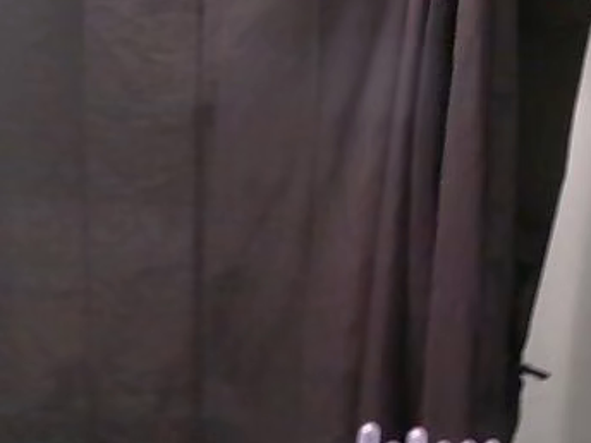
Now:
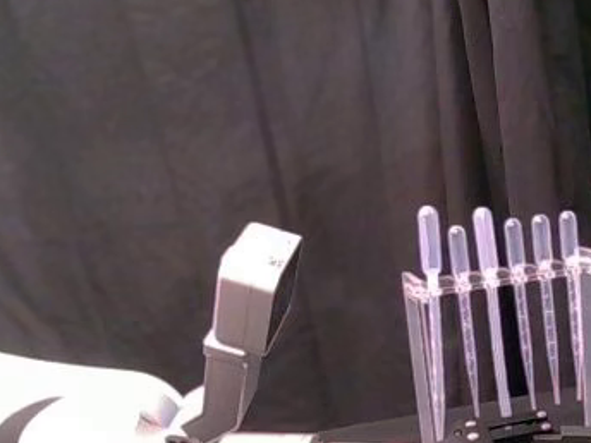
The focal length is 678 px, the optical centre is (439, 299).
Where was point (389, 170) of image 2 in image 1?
[311, 314]
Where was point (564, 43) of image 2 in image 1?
[501, 249]
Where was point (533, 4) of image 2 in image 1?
[480, 211]
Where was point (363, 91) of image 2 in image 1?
[302, 235]
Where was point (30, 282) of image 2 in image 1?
out of view
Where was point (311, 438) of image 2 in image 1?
out of view
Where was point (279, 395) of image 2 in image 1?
out of view
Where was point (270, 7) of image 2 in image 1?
[230, 140]
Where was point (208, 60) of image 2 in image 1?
[156, 174]
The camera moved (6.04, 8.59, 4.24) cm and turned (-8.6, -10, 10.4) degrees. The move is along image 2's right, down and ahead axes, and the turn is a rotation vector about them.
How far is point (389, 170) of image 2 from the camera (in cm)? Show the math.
Match in image 1: (311, 314)
Lens distortion: small
With the camera's turn undone = (311, 314) rotated by (8.6, 10, -10.4) degrees = (426, 225)
Shift in y = 225 - 170 = 55 px
Pixels from centre = 225 - 299 = -74 px
Depth = (focal length · move down - pixels from centre · move ahead) / shift = (678 · 8.59 - (-74) · 4.24) / 55 = (5824.02 - (-313.76)) / 55 = 6137.78 / 55 = 111.6 cm
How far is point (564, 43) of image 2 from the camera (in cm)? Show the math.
Match in image 1: (501, 249)
Lens distortion: small
With the camera's turn undone = (501, 249) rotated by (8.6, 10, -10.4) degrees = (606, 120)
Shift in y = 120 - 43 = 77 px
Pixels from centre = 120 - 299 = -179 px
Depth = (focal length · move down - pixels from centre · move ahead) / shift = (678 · 8.59 - (-179) · 4.24) / 77 = (5824.02 - (-758.96)) / 77 = 6582.98 / 77 = 85.5 cm
